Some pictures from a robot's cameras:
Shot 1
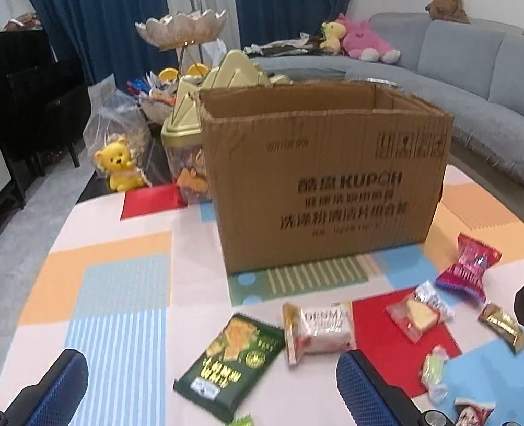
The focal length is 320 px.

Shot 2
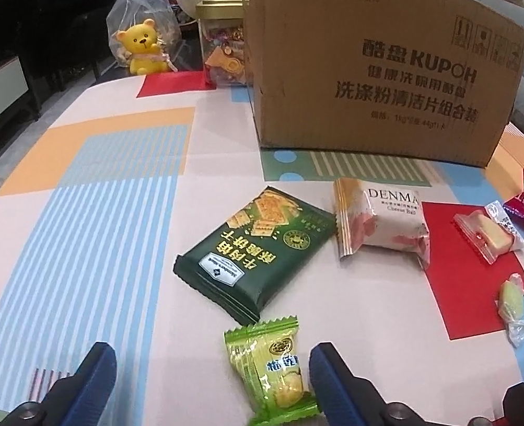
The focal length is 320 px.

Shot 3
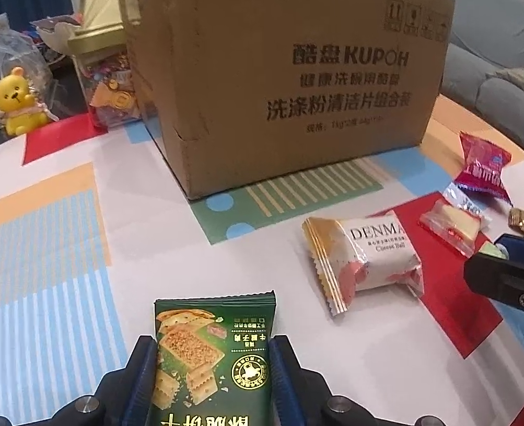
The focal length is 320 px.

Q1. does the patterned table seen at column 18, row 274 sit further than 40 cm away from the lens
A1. Nope

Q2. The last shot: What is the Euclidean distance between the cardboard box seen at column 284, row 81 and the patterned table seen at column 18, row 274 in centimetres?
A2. Between the cardboard box seen at column 284, row 81 and the patterned table seen at column 18, row 274, the distance is 19.8 cm.

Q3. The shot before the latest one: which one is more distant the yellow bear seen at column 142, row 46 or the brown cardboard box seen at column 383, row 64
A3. Measured from the camera, the farther of the yellow bear seen at column 142, row 46 and the brown cardboard box seen at column 383, row 64 is the yellow bear.

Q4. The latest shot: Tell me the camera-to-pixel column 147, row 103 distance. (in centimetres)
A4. Pixel column 147, row 103 lies at roughly 22.5 cm from the camera.

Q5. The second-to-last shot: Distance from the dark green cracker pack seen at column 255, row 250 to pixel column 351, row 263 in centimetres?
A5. distance from pixel column 351, row 263 to the dark green cracker pack seen at column 255, row 250 is roughly 5.4 cm

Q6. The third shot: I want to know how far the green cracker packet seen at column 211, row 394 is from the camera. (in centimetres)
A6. The green cracker packet seen at column 211, row 394 sits 9.8 cm from the camera.

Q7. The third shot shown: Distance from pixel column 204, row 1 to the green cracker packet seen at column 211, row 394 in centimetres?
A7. The distance separating the green cracker packet seen at column 211, row 394 and pixel column 204, row 1 is roughly 16.5 cm.

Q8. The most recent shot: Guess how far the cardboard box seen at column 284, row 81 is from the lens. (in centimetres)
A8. Measured from the camera, the cardboard box seen at column 284, row 81 is 17.4 cm away.

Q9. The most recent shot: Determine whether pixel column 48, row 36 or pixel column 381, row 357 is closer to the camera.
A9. Checking pixel column 48, row 36 against pixel column 381, row 357, the one with less depth is pixel column 381, row 357.

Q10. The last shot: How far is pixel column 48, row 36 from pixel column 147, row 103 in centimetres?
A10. A string stretched from pixel column 48, row 36 to pixel column 147, row 103 would measure 29.6 cm.

